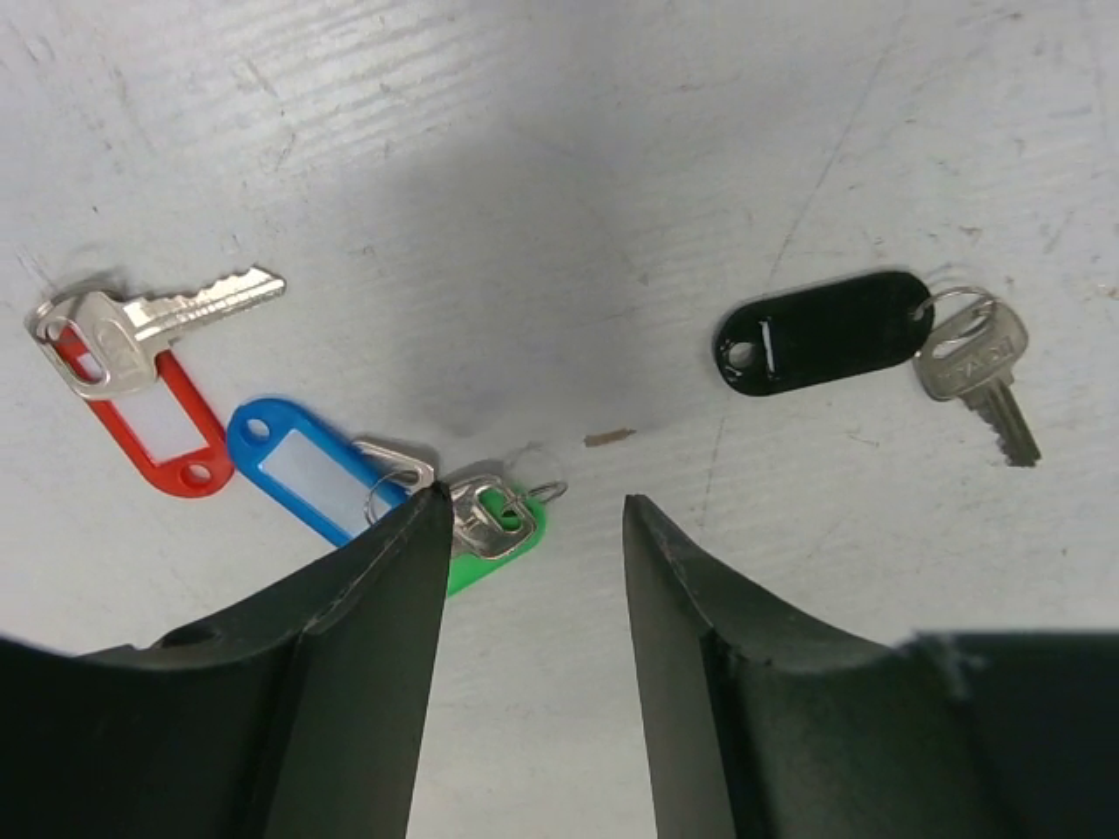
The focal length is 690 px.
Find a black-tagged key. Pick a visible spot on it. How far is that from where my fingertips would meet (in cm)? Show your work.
Where the fingertips would meet: at (532, 506), depth ≈ 14.9 cm
Black-tagged key: at (861, 324), depth ≈ 15.2 cm
Ahead = object depth - fingertip depth = 15.2 - 14.9 = 0.3 cm
Right of the fingertips ≈ 7.3 cm
Down from the fingertips ≈ -4.0 cm
Distance = √(ahead² + right² + down²) = √(0.3² + 7.3² + (-4.0)²) = 8.3 cm
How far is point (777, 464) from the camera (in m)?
0.175
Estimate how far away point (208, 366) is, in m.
0.155
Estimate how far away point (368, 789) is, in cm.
9.0
